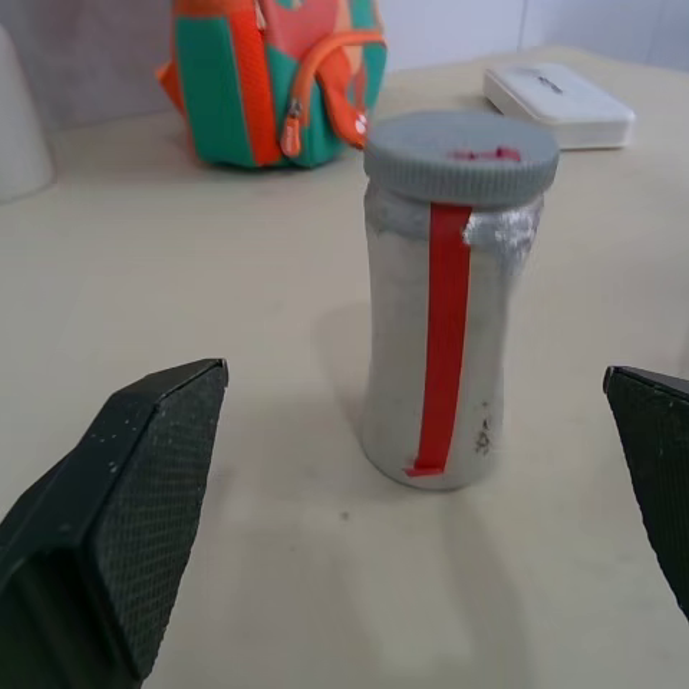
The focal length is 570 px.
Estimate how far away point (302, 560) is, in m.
0.168
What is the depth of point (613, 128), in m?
0.484
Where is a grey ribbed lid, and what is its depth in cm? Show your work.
Position in the image: (454, 157)
Opposite edges: (367, 147), (555, 166)
Apparent size = √((555 − 367)² + (166 − 147)²) = 189 px
Actual size ≈ 4.6 cm
Depth = focal length × actual size ÷ apparent size = 570 × 4.6 ÷ 189 = 13.9 cm
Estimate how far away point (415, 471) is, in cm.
18.2
